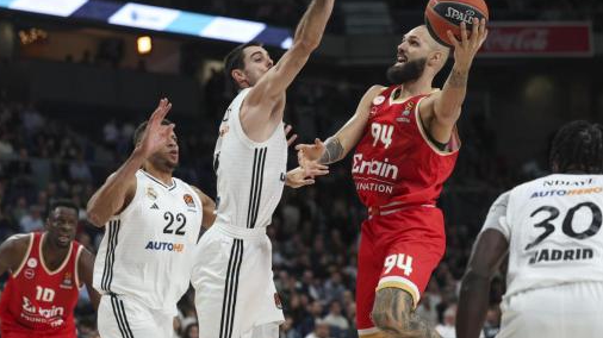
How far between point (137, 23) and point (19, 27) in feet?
25.4

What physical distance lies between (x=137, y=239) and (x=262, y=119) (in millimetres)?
1686

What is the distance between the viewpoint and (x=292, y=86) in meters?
47.9

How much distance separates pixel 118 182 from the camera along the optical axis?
39.5 feet

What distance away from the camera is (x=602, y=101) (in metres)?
55.9

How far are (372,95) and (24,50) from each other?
3410 cm

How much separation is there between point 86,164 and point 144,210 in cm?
1989

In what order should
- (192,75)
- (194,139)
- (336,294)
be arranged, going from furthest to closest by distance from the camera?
(192,75) > (194,139) > (336,294)

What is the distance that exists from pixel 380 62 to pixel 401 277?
123 feet

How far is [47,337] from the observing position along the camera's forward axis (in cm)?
1533

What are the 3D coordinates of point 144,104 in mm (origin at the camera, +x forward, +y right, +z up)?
(46698, -3800, 1575)

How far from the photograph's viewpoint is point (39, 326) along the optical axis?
50.2 ft

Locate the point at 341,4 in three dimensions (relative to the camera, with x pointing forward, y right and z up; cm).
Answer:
(5063, 105, 435)

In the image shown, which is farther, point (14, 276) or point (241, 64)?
point (14, 276)

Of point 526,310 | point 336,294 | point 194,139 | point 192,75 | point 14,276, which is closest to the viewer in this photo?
point 526,310

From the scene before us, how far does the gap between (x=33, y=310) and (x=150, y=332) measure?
3052 mm

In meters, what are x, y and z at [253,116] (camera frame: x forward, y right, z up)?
(11.65, -0.29, 0.32)

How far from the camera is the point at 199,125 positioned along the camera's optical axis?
4547 centimetres

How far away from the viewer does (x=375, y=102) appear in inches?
502

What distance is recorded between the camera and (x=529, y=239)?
7658 millimetres

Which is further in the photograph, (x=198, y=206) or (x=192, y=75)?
(x=192, y=75)

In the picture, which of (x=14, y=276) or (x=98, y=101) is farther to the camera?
(x=98, y=101)

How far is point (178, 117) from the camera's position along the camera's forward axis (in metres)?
47.2
